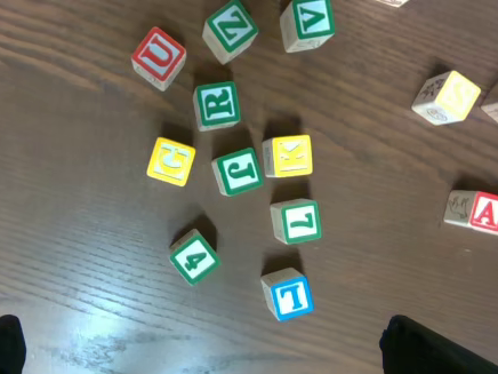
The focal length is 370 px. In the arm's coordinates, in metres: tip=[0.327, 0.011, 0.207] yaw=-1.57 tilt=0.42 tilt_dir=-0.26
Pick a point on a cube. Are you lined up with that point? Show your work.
Cube: at (160, 55)
Where the gripper would land: (169, 233)
Gap right in the picture: about -0.008 m
Gap up in the picture: about 0.135 m
Picture right, in the arm's axes = (cos(yaw), sin(yaw)) = (cos(-1.57), sin(-1.57)) = (0.001, -1.000)
Picture up, in the arm's axes = (-sin(yaw), cos(yaw)) = (1.000, 0.001)
Move = gap right * picture right + gap up * picture up = -0.008 * (0.001, -1.000) + 0.135 * (1.000, 0.001) = (0.135, 0.008) m
Goal = tip + move = (0.327, 0.011) + (0.135, 0.008) = (0.462, 0.019) m
Length of the move = sqrt(0.135^2 + 0.008^2) = 0.135 m
Lined up (within 0.02 m)? 0.135 >= 0.02, so no
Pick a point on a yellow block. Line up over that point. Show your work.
Yellow block: at (173, 154)
Where the gripper would land: (169, 233)
Gap right in the picture: about 0.001 m
Gap up in the picture: about 0.063 m
Picture right, in the arm's axes = (cos(yaw), sin(yaw)) = (cos(-1.57), sin(-1.57)) = (0.001, -1.000)
Picture up, in the arm's axes = (-sin(yaw), cos(yaw)) = (1.000, 0.001)
Move = gap right * picture right + gap up * picture up = 0.001 * (0.001, -1.000) + 0.063 * (1.000, 0.001) = (0.063, -0.001) m
Goal = tip + move = (0.327, 0.011) + (0.063, -0.001) = (0.390, 0.010) m
Length of the move = sqrt(0.063^2 + (-0.001)^2) = 0.063 m
Lined up before moving (within 0.02 m)? 0.063 >= 0.02, so no
